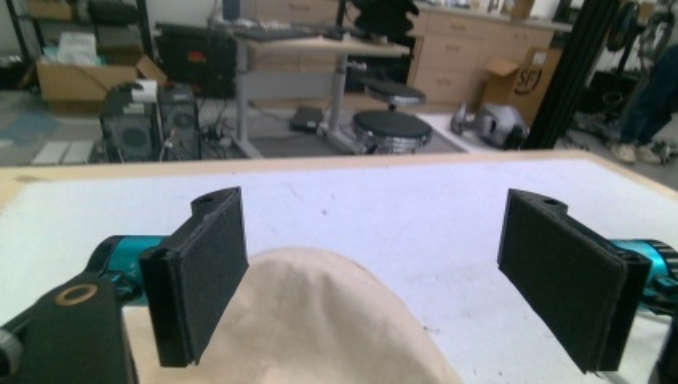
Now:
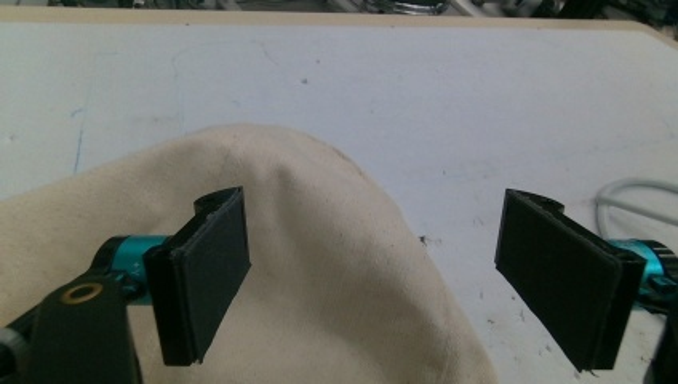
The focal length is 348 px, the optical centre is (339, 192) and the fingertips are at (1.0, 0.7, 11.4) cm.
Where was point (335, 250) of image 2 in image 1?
[363, 328]
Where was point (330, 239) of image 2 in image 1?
[359, 321]
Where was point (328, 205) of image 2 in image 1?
[357, 298]
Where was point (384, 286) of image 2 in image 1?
[398, 351]
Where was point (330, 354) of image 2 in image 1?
out of view
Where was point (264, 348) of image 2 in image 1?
out of view
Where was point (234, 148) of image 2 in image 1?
[293, 262]
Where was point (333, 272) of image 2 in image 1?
[363, 346]
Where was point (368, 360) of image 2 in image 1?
out of view
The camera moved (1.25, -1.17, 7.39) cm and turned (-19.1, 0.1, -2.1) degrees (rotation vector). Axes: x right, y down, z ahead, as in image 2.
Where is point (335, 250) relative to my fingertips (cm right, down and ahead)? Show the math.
In image 1: (363, 328)
Lens distortion: small
Corrected for the turn = (363, 328) rotated by (19.1, -0.1, 2.1) degrees = (358, 206)
Disparity in y = 206 - 250 = -44 px
Pixels from centre = 206 - 192 = 14 px
Depth = (focal length · move down - pixels from centre · move ahead) / disparity = (348 · (-1.17) - 14 · 7.39) / (-44) = (-407.16 - 103.46) / (-44) = -510.62 / (-44) = 11.6 cm
Right of the camera = (x - centre x) · depth / focal length = (335 - 339) · 11.6 / 348 = -0.1 cm
Down from the camera = (y - centre y) · depth / focal length = (250 - 192) · 11.6 / 348 = 1.9 cm
Offset = (right, down, depth) - fingertips = (-0.1, 1.9, 11.6) - (1.0, 0.7, 11.4) = (-1.1, 1.2, 0.2) cm
Would the fingertips close on that exact spot? maybe
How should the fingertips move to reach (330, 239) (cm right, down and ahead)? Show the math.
In image 1: (359, 321)
Lens distortion: small
Corrected for the turn = (359, 321) rotated by (19.1, -0.1, 2.1) degrees = (355, 200)
Disparity in y = 200 - 239 = -39 px
Pixels from centre = 200 - 192 = 8 px
Depth = (focal length · move down - pixels from centre · move ahead) / disparity = (348 · (-1.17) - 8 · 7.39) / (-39) = (-407.16 - 59.12) / (-39) = -466.28 / (-39) = 12.0 cm
Right of the camera = (x - centre x) · depth / focal length = (330 - 339) · 12.0 / 348 = -0.3 cm
Down from the camera = (y - centre y) · depth / focal length = (239 - 192) · 12.0 / 348 = 1.6 cm
Offset = (right, down, depth) - fingertips = (-0.3, 1.6, 12.0) - (1.0, 0.7, 11.4) = (-1.3, 0.9, 0.6) cm
Would the fingertips close on that exact spot? yes
